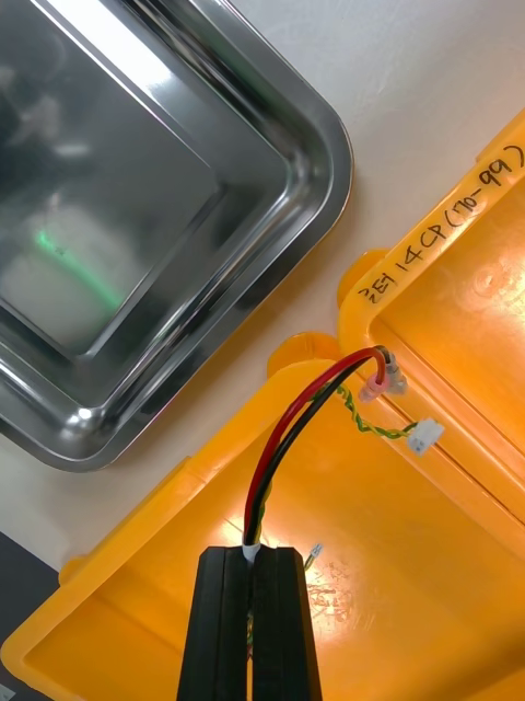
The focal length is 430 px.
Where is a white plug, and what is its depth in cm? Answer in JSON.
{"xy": [426, 434], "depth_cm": 19.5}
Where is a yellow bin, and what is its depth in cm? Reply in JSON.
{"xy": [409, 575], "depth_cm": 30.9}
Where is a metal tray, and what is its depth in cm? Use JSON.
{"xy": [142, 188], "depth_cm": 23.3}
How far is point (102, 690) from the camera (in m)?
0.306
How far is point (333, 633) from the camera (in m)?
0.336
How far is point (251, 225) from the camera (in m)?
0.235
